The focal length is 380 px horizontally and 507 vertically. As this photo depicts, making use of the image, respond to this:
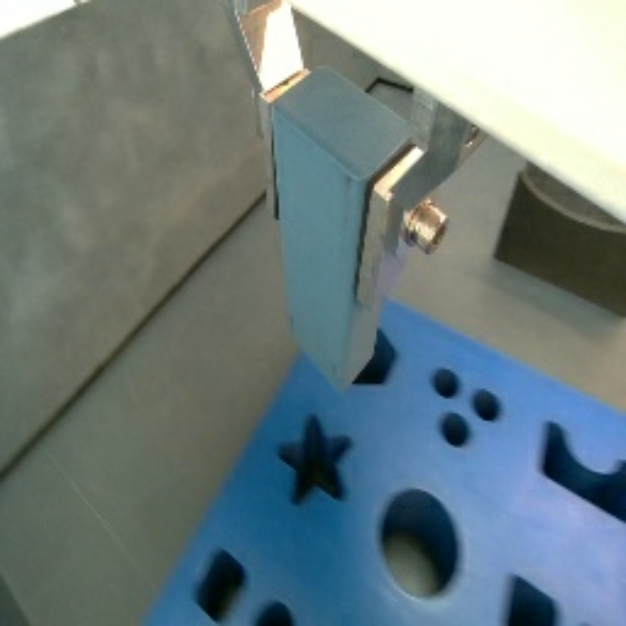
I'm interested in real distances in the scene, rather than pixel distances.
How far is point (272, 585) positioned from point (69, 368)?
22.9 centimetres

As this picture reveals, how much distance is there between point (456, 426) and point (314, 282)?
0.146 metres

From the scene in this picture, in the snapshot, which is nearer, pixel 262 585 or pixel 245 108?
pixel 262 585

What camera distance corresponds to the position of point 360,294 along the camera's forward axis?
0.449 ft

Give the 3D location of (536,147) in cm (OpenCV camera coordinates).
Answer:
(4.2, -2.3, 6.9)

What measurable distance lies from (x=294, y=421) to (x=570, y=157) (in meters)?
0.199

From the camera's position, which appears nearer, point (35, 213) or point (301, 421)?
point (301, 421)

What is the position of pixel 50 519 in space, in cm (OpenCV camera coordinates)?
(-18.1, 10.8, 26.9)

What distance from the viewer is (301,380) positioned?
261 millimetres

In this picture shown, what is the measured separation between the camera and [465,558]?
198 mm

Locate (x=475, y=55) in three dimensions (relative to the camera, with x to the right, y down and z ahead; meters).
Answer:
(0.032, -0.036, 0.070)

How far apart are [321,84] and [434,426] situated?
6.84 inches

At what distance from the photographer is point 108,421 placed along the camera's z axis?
1.014 ft

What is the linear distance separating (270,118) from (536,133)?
81 mm

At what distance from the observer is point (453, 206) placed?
0.438 m

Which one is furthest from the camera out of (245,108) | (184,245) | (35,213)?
(245,108)

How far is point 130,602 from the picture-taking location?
0.239m

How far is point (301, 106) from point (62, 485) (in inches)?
11.09

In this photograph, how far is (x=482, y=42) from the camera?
70 mm

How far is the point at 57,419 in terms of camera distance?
1.023 feet

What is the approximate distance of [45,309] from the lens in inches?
12.25

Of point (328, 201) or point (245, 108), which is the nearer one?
point (328, 201)

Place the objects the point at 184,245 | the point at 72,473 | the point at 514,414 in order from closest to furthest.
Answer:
the point at 514,414, the point at 72,473, the point at 184,245
